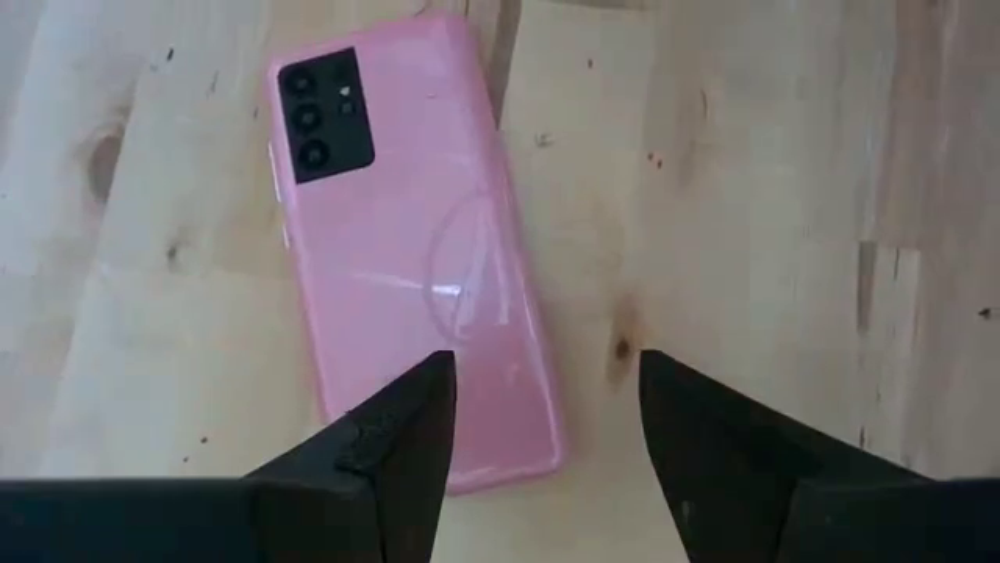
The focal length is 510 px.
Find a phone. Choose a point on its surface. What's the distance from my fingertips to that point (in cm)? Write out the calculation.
Where the fingertips would meet: pixel (551, 375), depth ≈ 11.0 cm
Phone: pixel (414, 252), depth ≈ 15.7 cm
Ahead = object depth − fingertip depth = 15.7 − 11.0 = 4.7 cm
Right of the fingertips ≈ -3.8 cm
Down from the fingertips ≈ -3.0 cm
Total distance = √(ahead² + right² + down²) = √(4.7² + (-3.8)² + (-3.0)²) = 6.7 cm
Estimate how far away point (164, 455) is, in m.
0.167
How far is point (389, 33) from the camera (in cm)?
16.7
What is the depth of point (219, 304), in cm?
17.1
